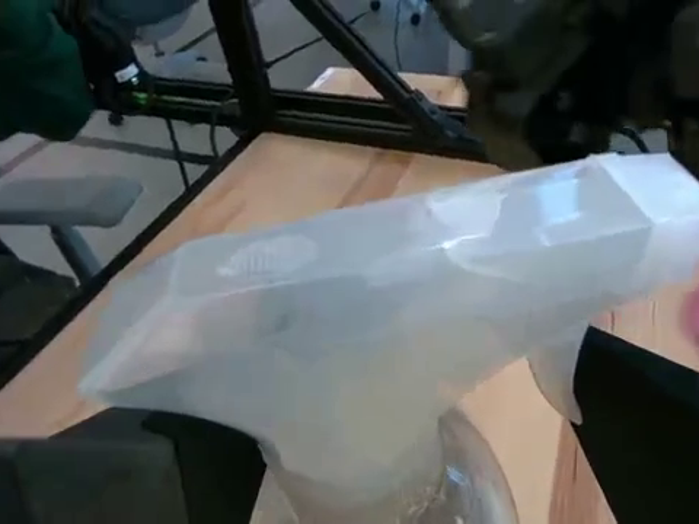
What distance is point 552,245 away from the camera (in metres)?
0.061

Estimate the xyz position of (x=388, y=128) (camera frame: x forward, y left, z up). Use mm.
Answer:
(525, -44, 147)

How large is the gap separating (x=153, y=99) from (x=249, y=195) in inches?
10.89

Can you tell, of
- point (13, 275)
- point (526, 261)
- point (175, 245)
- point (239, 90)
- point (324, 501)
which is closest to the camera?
point (526, 261)

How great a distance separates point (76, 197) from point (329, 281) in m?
0.815

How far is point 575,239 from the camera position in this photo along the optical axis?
0.061 meters

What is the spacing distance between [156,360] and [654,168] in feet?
0.247

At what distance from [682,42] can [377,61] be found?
0.384 metres

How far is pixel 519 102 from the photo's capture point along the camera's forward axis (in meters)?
0.151

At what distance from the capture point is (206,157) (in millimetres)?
576

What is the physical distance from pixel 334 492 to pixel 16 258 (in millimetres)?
806

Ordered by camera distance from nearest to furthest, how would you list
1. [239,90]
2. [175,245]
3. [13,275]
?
[175,245] < [239,90] < [13,275]

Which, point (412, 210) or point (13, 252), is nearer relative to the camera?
point (412, 210)

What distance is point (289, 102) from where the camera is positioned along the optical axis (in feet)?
1.928

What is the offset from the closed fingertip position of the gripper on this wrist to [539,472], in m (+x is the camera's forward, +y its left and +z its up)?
(0.157, -0.090, -0.103)

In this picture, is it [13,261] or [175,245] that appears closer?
[175,245]

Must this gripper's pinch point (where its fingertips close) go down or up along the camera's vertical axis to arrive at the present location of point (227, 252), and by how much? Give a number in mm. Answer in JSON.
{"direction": "up", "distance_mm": 20}

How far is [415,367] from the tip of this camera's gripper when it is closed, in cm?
3.8

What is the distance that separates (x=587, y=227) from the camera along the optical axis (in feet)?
0.203

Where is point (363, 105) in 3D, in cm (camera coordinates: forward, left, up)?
(55.5, -1.7, 18.2)

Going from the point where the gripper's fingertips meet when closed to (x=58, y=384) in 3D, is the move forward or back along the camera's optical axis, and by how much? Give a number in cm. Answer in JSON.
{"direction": "forward", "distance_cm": 25.7}

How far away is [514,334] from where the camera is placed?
6.9 centimetres

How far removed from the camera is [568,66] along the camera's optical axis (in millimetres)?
147

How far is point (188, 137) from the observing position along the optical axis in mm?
620

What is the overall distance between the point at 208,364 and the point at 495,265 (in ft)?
0.133

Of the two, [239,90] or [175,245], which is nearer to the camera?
[175,245]

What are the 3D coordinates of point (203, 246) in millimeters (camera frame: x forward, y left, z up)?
(67, 20, 2)
